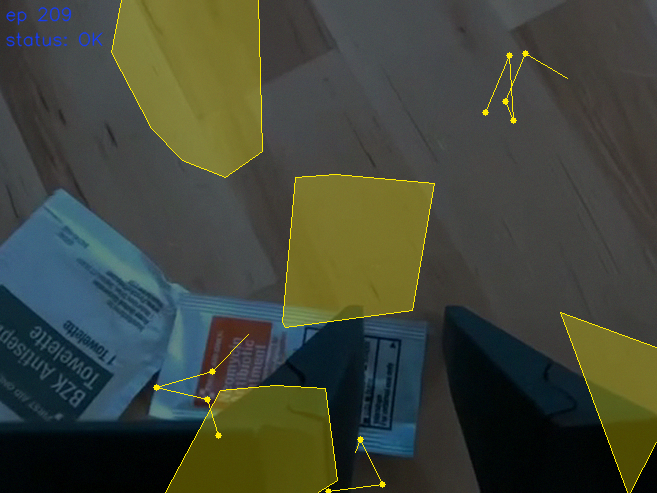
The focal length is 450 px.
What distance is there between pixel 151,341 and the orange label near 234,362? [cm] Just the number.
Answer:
2.0
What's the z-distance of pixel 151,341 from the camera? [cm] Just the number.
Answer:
10.5
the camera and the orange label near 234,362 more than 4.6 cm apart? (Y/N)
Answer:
Y.
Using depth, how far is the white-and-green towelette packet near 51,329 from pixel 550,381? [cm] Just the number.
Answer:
10.7
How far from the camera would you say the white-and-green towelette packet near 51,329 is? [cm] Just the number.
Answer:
10.8
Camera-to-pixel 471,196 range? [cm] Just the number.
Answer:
10.3
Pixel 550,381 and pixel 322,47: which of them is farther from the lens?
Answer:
pixel 322,47
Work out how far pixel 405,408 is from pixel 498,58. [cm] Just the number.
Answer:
8.8
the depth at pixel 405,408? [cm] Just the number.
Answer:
9.8
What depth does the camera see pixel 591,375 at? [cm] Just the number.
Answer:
9.5
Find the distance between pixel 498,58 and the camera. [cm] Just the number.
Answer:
10.7
